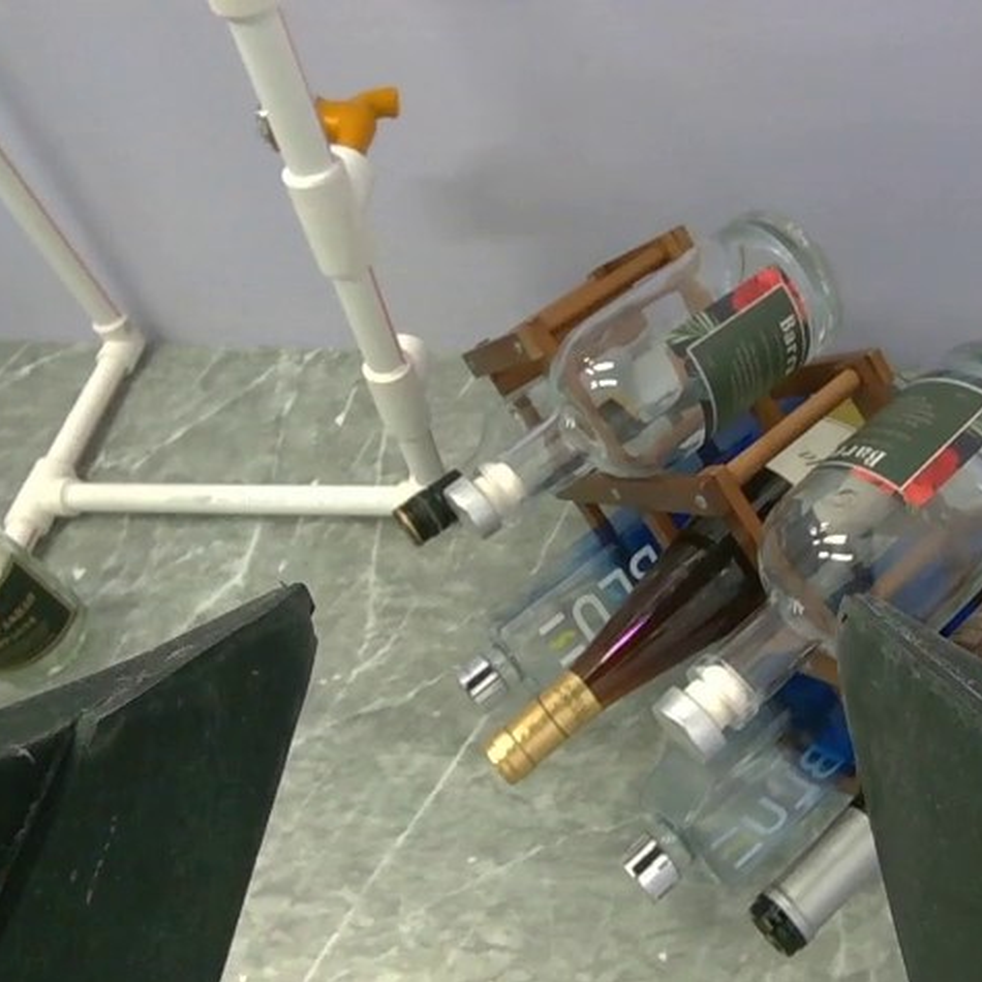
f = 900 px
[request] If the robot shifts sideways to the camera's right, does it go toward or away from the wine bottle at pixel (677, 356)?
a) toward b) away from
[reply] a
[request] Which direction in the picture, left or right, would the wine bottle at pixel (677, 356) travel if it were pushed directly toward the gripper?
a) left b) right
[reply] a
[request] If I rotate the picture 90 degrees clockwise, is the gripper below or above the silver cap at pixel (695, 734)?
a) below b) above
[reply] b
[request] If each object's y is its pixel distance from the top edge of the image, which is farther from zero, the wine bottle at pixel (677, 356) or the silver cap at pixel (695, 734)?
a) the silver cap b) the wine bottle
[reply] a
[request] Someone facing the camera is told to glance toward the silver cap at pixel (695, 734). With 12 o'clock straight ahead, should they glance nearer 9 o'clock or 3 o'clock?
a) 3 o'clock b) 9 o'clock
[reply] b
